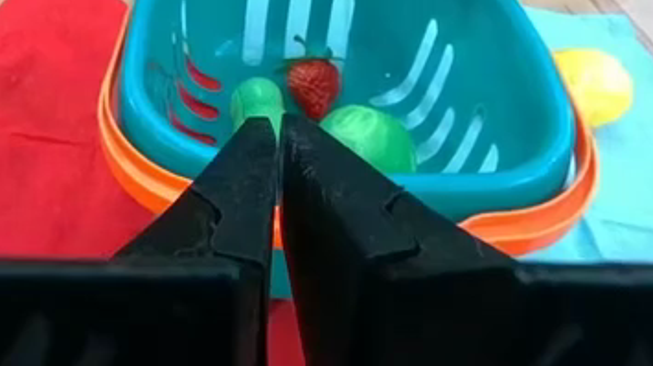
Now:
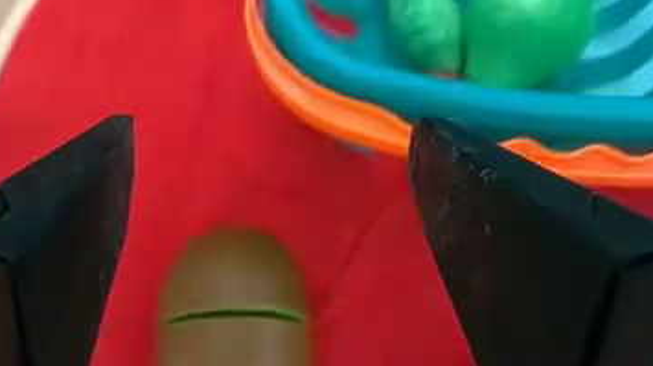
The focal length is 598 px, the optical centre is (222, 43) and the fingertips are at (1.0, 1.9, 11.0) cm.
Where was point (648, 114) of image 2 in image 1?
[455, 183]
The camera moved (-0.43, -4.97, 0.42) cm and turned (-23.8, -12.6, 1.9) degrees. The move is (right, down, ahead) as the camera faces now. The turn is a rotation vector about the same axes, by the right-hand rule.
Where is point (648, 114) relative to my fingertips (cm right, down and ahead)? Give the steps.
In image 1: (455, 183)
Lens distortion: small
Corrected for the turn = (455, 183) rotated by (23.8, 12.6, -1.9) degrees = (623, -80)
Disparity in y = -80 - 114 = -194 px
Pixels from centre = -80 - 43 = -123 px
Depth = (focal length * move down - pixels from centre * move ahead) / disparity = (598 * (-4.97) - (-123) * 0.42) / (-194) = (-2972.06 - (-51.66)) / (-194) = -2920.4 / (-194) = 15.1 cm
Right of the camera = (x - centre x) * depth / focal length = (648 - 222) * 15.1 / 598 = 10.8 cm
Down from the camera = (y - centre y) * depth / focal length = (114 - 43) * 15.1 / 598 = 1.8 cm
From the fingertips = (right, down, depth) - fingertips = (10.8, 1.8, 15.1) - (1.0, 1.9, 11.0) = (9.8, -0.1, 4.1) cm
Is that point where the fingertips would close? no
